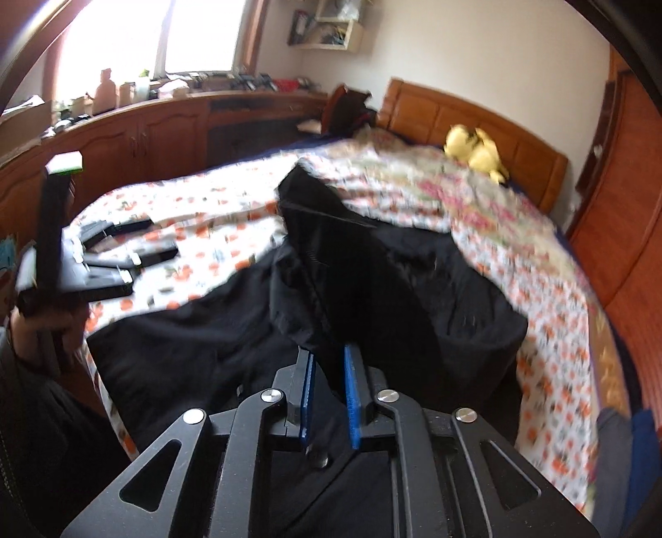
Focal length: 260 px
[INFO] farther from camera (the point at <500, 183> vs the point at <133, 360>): the point at <500, 183>
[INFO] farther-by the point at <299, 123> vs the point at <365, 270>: 143 centimetres
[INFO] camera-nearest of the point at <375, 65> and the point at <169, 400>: the point at <169, 400>
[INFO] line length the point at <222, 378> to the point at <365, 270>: 19 centimetres
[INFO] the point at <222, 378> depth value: 23 centimetres
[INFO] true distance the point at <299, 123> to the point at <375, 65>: 79 centimetres
